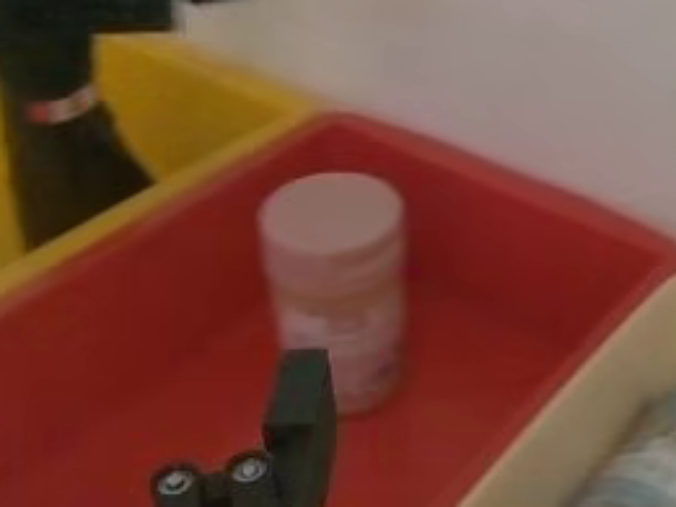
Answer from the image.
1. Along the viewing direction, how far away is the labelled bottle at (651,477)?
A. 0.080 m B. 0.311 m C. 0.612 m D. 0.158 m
B
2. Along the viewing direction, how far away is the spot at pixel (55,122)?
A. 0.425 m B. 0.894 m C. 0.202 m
A
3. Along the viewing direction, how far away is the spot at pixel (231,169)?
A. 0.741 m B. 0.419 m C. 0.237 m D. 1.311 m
B
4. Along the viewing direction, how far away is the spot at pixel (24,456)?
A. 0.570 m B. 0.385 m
B
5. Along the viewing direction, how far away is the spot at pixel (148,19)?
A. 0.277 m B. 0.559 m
A
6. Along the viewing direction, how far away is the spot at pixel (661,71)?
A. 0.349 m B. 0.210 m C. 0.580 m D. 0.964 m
A
